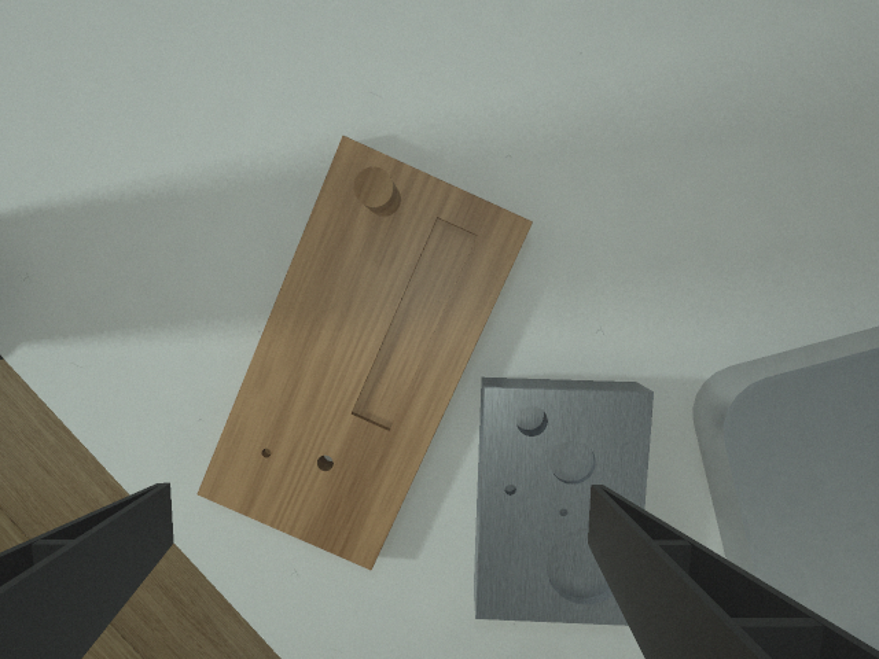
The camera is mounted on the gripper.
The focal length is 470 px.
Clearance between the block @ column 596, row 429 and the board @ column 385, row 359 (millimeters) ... 12
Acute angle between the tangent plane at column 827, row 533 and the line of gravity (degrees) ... 90
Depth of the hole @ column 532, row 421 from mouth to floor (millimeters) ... 11
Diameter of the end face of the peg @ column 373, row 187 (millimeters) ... 17
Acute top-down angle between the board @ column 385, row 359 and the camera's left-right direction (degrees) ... 66
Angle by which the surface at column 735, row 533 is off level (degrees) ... 90
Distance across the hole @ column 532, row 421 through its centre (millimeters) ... 16
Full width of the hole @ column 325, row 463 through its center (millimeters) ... 9
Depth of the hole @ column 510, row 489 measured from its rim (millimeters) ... 4
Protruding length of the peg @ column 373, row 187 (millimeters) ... 31
